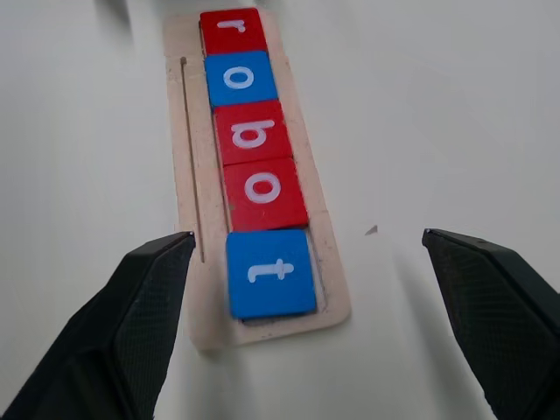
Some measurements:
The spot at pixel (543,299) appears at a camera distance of 62 mm.
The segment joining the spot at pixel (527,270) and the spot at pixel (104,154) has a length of 158 mm.
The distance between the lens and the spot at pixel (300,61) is 183 mm.
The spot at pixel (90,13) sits 186 mm from the camera.
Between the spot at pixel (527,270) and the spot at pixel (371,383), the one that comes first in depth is the spot at pixel (527,270).
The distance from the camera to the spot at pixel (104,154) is 154 mm.
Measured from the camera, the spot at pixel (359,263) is 143 mm away.
